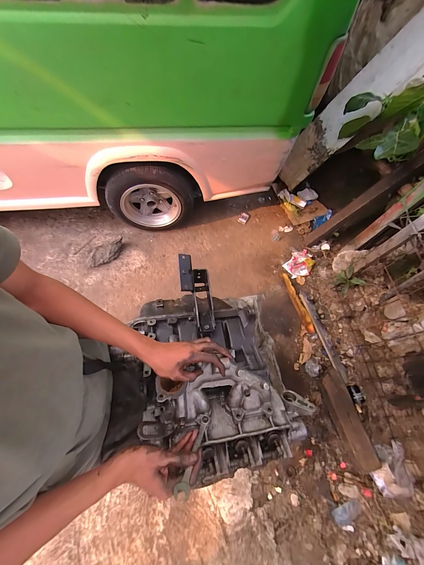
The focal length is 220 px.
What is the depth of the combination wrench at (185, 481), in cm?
39.7
